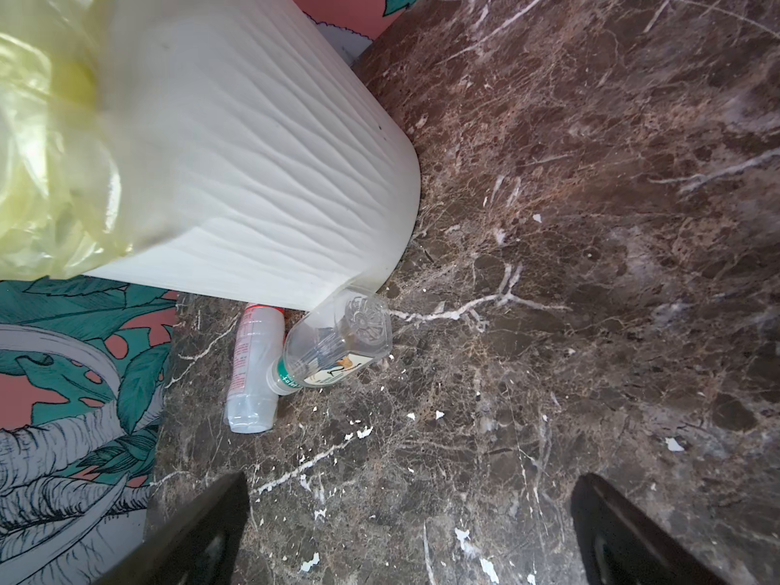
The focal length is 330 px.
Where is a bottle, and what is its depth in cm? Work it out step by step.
Pixel: (341, 338)
Opposite edges: (312, 311), (345, 376)
Span in the image = √((345 − 312)² + (376 − 311)²) = 73 px
True span ≈ 6.4 cm
Depth = focal length × true span ÷ span in the image = 330 × 6.4 ÷ 73 = 28.9 cm
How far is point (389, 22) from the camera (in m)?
0.46
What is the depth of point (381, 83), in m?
0.41
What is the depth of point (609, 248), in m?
0.22
